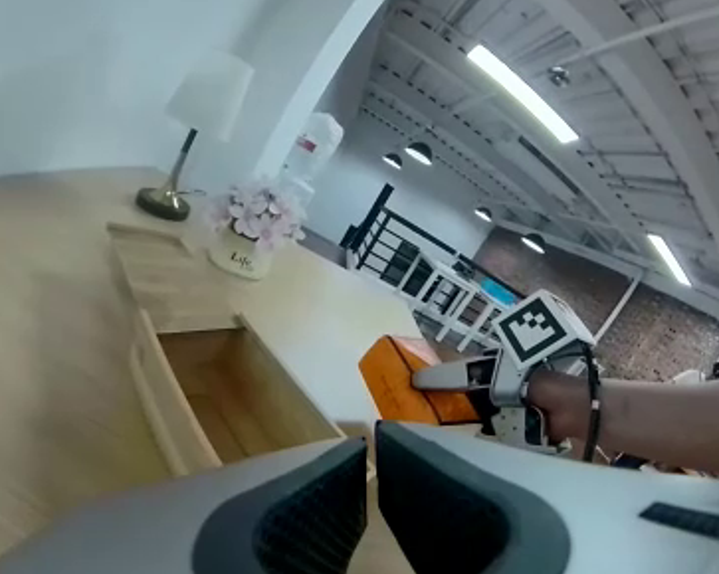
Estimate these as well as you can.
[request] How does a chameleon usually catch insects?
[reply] It shoots out its long, sticky tongue to grab them.
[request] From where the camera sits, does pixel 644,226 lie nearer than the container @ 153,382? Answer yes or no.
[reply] no
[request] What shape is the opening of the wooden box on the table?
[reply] Rectangular
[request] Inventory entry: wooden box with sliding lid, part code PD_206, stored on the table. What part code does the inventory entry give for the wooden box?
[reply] PD_206
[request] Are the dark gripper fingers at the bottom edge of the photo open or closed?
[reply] Nearly closed, with a small gap
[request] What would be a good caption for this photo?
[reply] A person uses a hand-held gripper to grasp an orange package beside an open wooden box on a table.
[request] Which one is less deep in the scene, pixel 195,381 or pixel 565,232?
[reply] pixel 195,381
